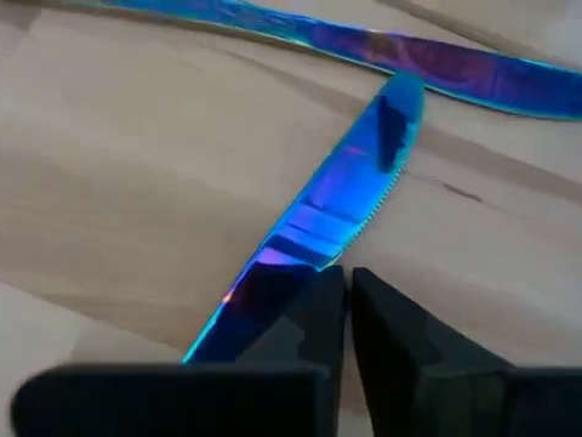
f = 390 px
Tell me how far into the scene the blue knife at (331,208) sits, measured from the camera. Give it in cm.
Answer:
Around 10.8 centimetres.
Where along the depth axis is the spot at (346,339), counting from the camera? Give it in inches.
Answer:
About 3.9 inches from the camera.
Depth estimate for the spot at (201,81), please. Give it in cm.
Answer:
Maybe 12.2 centimetres.
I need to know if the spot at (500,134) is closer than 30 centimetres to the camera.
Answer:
yes
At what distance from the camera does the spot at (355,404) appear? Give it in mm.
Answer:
The depth is 101 millimetres.
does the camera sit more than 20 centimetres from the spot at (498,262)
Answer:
no
